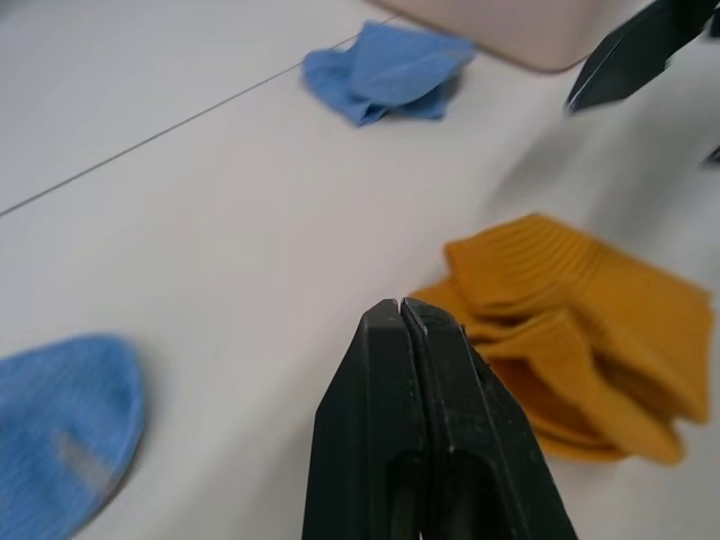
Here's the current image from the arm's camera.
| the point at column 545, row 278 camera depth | 178 mm |
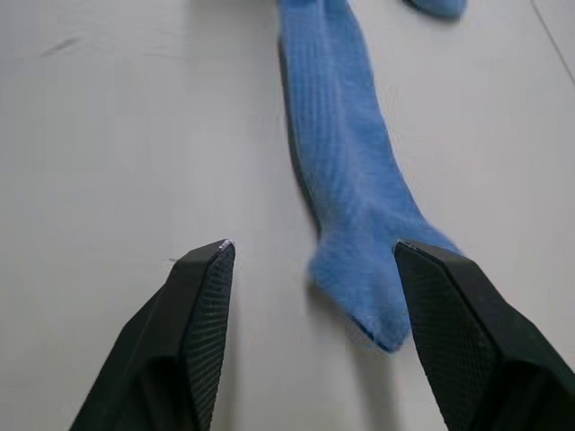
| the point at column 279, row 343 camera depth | 125 mm |
